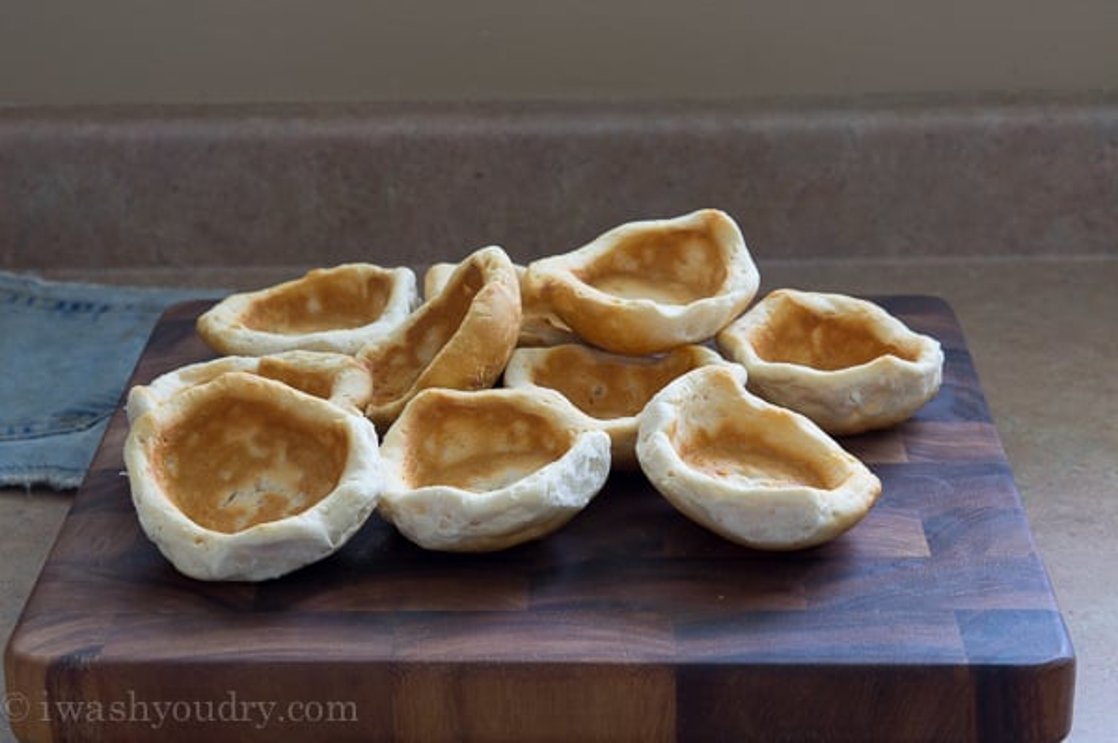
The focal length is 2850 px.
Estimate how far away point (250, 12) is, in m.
1.495
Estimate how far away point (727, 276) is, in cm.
122.7
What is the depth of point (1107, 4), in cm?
148.8
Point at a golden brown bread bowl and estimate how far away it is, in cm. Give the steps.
Position in the image: (250, 477)
Opposite edges: (129, 477), (379, 477)
Size in the image = 379 - 129 = 250 px
True size ≈ 10.0 cm
Depth = focal length · true size / size in the image = 2850 · 10.0 / 250 = 114.0 cm
